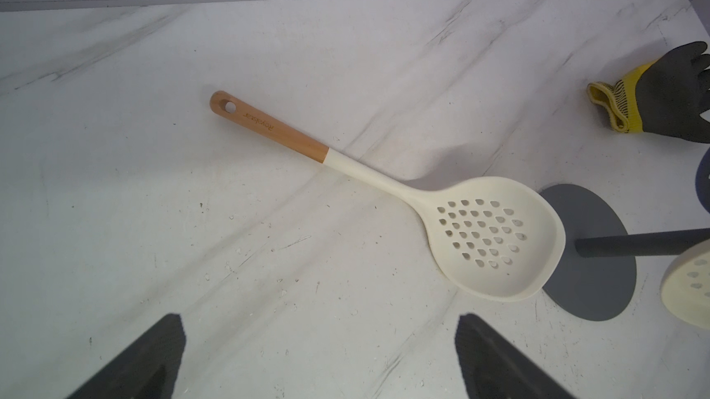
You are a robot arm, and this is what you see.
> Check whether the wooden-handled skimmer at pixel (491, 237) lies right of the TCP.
Yes
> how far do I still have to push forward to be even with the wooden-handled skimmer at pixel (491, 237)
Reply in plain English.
I'd say 0.159 metres.
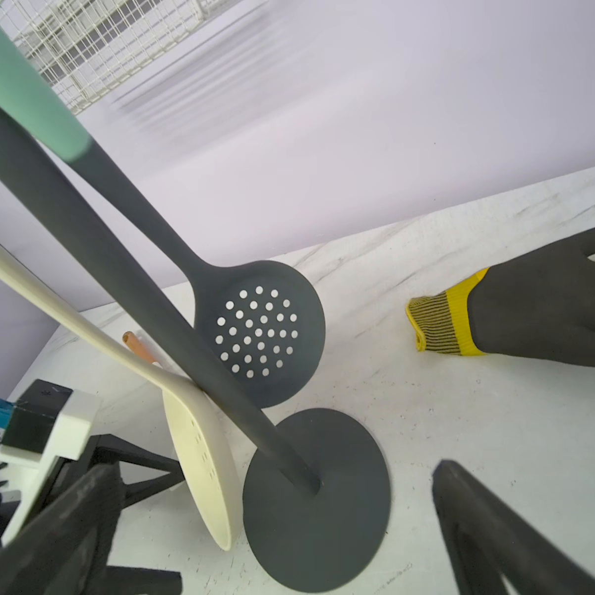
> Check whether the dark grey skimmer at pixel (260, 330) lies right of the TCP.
No
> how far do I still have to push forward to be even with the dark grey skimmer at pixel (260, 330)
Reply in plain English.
I'd say 0.152 metres.
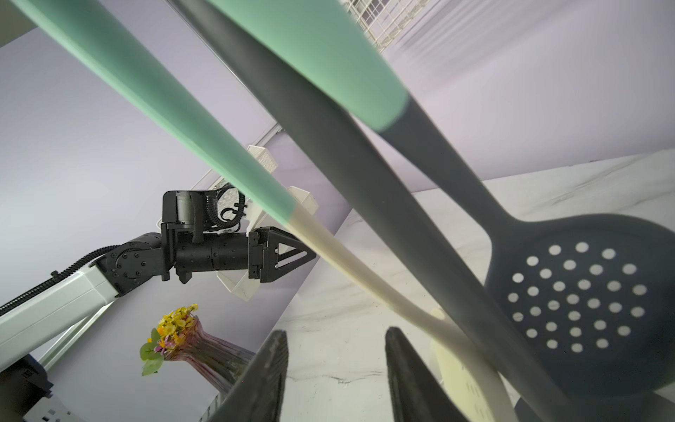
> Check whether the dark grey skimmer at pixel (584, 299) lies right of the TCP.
Yes
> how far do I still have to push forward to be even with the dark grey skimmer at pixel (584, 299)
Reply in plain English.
I'd say 0.042 metres.
